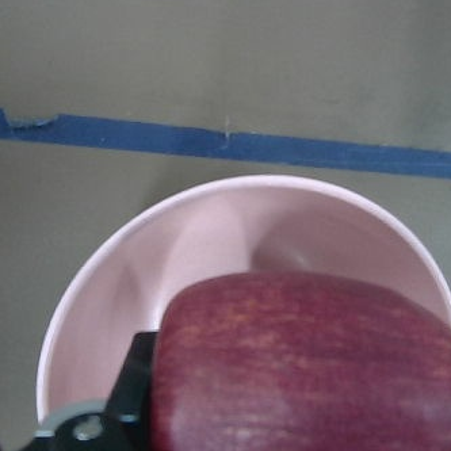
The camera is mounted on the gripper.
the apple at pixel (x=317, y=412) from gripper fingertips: 5 cm
